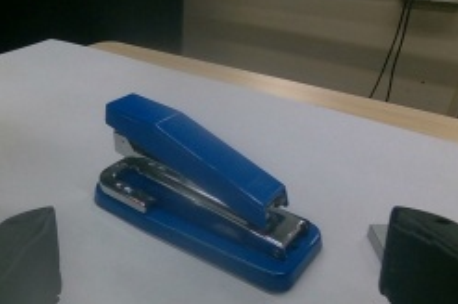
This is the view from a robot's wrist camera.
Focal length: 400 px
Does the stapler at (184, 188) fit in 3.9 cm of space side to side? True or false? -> false
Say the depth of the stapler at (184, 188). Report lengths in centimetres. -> 21.9 cm
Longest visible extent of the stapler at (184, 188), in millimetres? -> 130 mm
